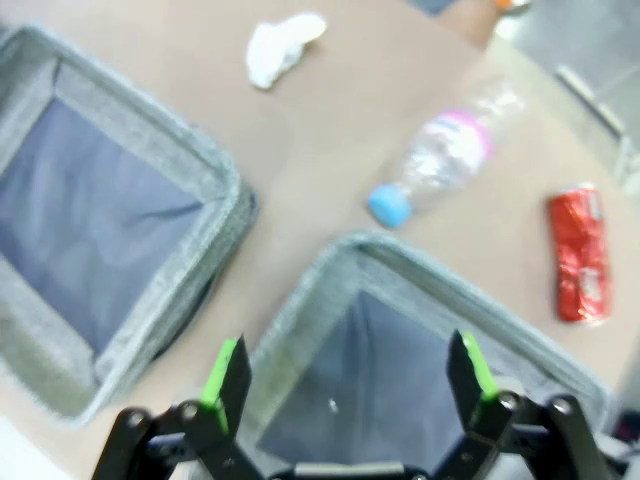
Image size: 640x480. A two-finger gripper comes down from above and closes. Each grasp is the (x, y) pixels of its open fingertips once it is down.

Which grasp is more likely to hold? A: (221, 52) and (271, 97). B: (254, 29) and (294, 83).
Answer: B

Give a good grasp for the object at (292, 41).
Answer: [[251, 30], [302, 72]]

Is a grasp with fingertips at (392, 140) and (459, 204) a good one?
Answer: Yes

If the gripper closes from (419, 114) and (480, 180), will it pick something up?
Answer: Yes

